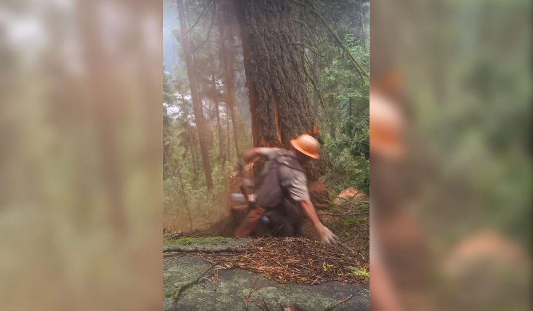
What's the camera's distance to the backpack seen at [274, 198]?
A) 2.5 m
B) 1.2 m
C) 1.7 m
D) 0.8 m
A
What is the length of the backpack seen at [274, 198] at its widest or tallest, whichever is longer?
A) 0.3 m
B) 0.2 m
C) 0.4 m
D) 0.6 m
D
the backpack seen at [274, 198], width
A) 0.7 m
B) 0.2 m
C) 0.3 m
C
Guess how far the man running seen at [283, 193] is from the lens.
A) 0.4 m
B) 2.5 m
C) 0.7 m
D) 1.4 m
B
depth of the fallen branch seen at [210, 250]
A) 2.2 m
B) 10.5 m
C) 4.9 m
A
